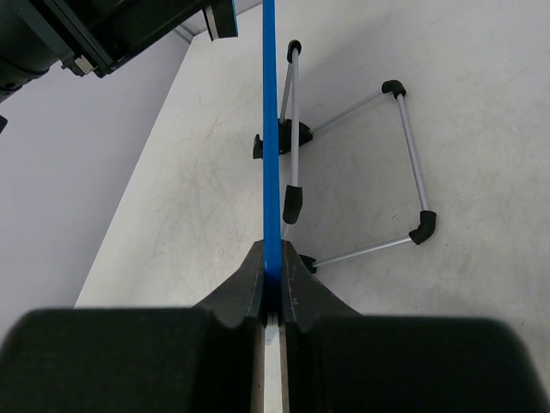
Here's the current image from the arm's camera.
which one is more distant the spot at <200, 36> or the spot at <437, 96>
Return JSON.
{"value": "spot at <200, 36>"}
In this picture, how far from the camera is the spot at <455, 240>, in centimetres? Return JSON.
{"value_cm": 23.0}
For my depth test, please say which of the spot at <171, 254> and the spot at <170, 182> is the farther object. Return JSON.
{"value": "spot at <170, 182>"}
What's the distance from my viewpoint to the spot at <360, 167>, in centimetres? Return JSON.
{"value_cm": 30.7}
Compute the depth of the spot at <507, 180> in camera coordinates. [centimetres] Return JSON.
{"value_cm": 22.1}
